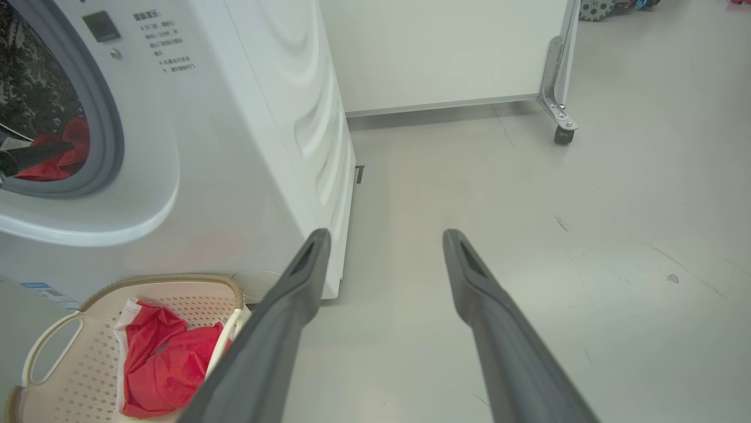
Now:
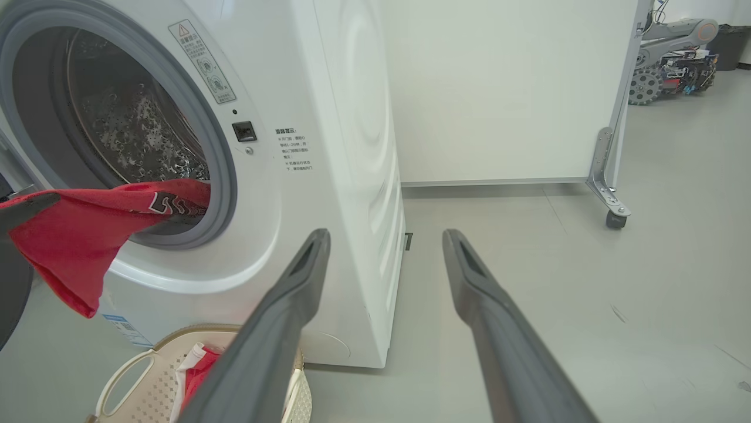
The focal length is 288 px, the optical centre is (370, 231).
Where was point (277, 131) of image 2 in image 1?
[136, 17]
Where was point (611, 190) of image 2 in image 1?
[561, 107]
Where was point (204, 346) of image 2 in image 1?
[139, 301]
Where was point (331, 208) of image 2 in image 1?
[234, 122]
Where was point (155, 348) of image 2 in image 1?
[81, 309]
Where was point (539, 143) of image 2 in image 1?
[489, 57]
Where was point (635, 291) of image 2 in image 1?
[578, 203]
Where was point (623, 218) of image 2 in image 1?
[570, 133]
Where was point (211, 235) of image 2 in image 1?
[106, 174]
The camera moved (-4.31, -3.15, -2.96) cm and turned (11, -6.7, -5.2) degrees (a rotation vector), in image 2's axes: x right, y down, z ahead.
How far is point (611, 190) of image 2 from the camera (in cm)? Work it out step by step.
Match in image 1: (561, 107)
Lens distortion: too large to triangulate
Depth ≈ 83.9 cm
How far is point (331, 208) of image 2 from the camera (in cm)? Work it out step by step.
Match in image 1: (234, 122)
Lens distortion: small
With the camera's turn undone = (234, 122) rotated by (-11, 6.7, 5.2) degrees = (286, 176)
Shift in x = 286 - 331 = -45 px
Pixels from centre = 286 - 370 = -84 px
Depth = (focal length · move right - pixels from centre · move ahead) / shift = (288 · (-4.31) - (-84) · (-2.96)) / (-45) = (-1241.28 - 248.64) / (-45) = -1489.92 / (-45) = 33.1 cm
